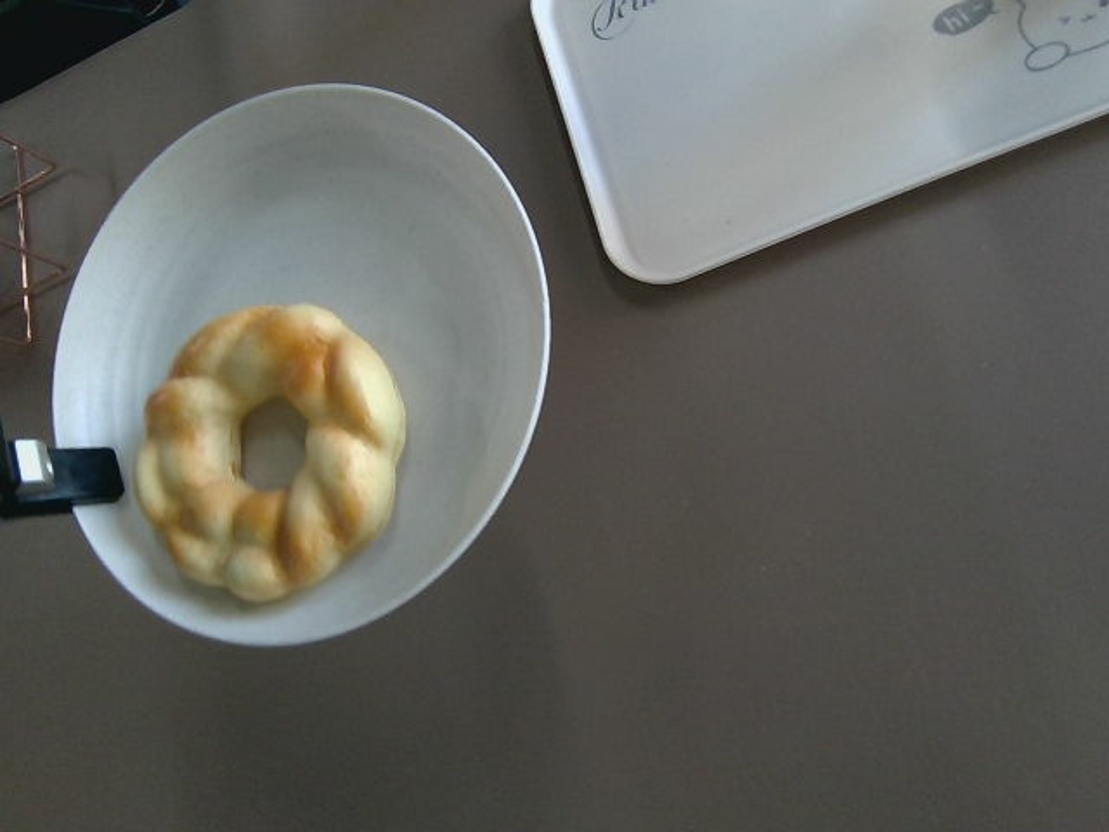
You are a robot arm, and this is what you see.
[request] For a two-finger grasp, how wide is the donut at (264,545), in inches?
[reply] 3.0 inches
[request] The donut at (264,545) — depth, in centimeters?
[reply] 20.5 centimeters
